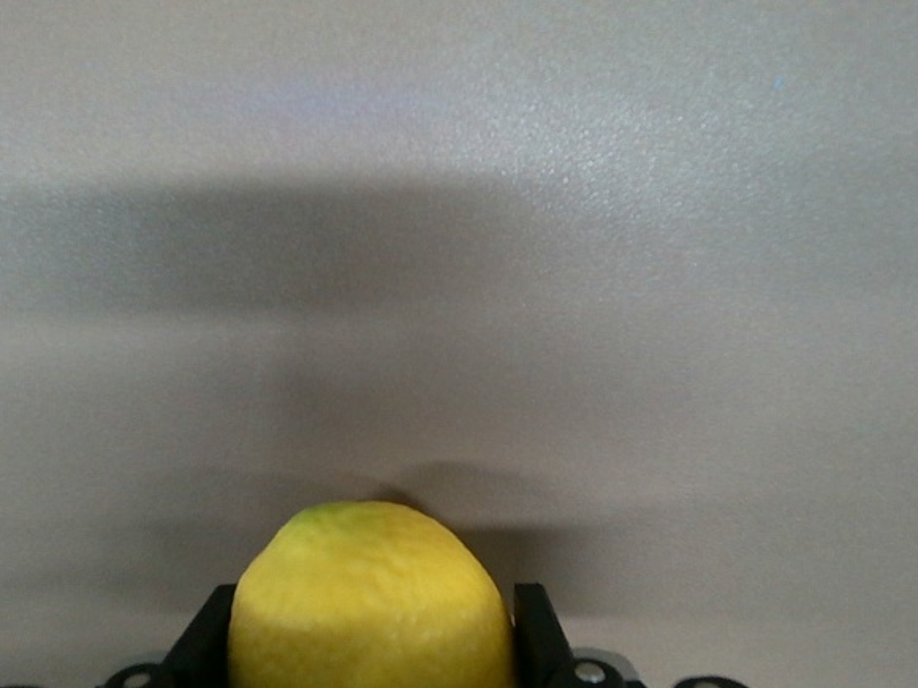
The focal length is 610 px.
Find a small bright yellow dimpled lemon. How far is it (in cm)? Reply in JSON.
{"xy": [371, 636], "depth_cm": 11.5}
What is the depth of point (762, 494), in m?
0.15
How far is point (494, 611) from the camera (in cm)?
13.1
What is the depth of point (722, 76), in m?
0.13
